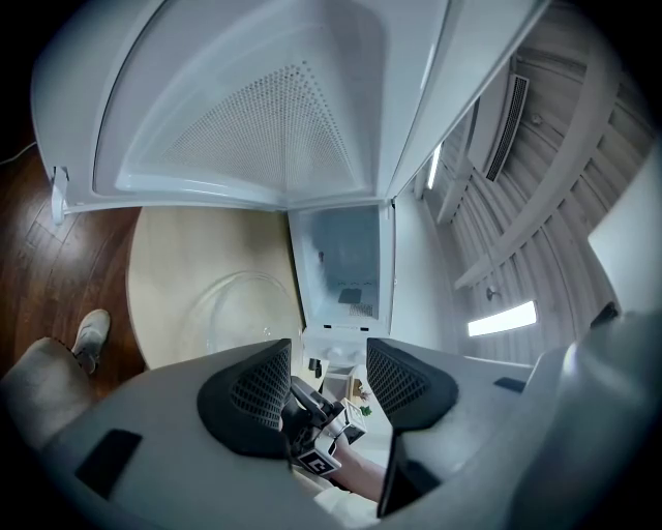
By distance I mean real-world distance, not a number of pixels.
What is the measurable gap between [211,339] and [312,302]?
0.907 ft

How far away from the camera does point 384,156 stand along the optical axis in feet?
0.35

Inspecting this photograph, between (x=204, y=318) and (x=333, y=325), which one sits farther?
(x=333, y=325)

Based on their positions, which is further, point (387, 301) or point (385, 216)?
point (387, 301)

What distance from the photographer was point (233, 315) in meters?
0.22

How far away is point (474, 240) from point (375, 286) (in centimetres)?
316.3

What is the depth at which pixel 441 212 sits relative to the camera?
3.11 meters

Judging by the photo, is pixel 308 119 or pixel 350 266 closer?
pixel 308 119

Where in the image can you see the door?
[259,105]

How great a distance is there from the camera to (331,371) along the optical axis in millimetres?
2529

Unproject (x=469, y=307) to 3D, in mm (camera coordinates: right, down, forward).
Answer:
(2689, 846, 2411)

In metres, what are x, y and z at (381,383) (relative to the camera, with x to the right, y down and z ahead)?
(0.030, 0.072, 0.079)

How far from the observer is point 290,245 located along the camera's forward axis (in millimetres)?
397

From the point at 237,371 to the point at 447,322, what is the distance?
3454 mm

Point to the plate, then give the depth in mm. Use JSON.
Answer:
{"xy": [242, 310], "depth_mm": 240}

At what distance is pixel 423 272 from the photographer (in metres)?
3.01

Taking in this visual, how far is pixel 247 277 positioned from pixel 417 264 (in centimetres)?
350.5

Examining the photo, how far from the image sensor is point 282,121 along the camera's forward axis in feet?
0.21

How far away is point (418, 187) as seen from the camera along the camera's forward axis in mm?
3727
